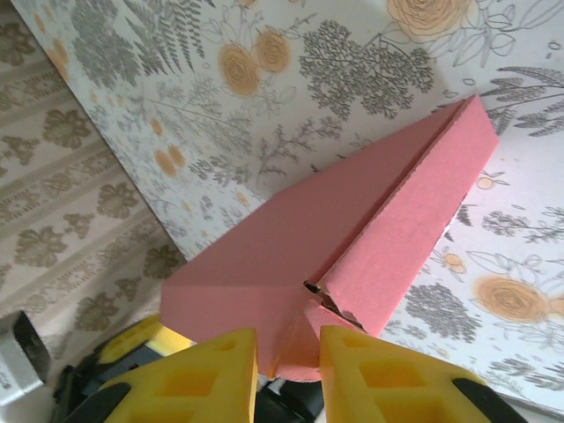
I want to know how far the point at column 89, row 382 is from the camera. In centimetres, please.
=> It's about 23.1 cm away.
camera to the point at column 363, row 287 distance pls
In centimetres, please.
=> I'd say 11.7 cm.
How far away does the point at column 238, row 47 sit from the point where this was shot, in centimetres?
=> Roughly 25.0 cm from the viewpoint.
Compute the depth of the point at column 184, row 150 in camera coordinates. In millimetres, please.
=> I'd say 388 mm.
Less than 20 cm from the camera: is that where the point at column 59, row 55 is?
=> nope
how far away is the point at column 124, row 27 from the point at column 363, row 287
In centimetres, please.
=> approx 34.1 cm
